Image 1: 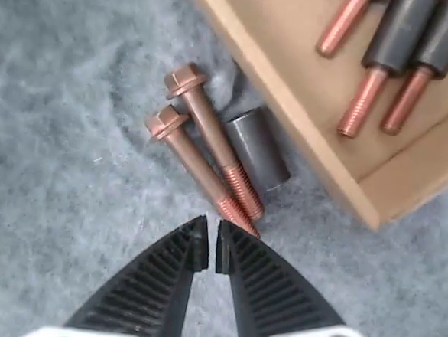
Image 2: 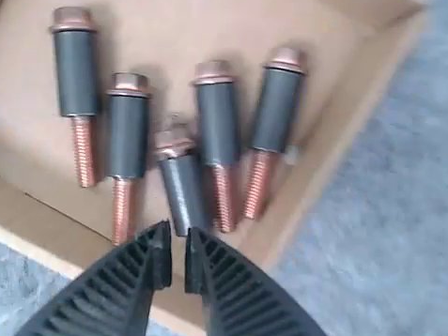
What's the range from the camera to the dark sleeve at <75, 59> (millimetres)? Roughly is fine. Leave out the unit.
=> 185
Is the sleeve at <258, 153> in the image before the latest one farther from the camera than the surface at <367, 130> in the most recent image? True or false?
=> False
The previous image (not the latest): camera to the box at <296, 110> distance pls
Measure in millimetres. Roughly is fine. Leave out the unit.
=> 120
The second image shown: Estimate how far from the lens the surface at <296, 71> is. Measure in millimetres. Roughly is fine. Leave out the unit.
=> 192
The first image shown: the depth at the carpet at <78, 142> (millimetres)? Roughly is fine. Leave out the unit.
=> 160
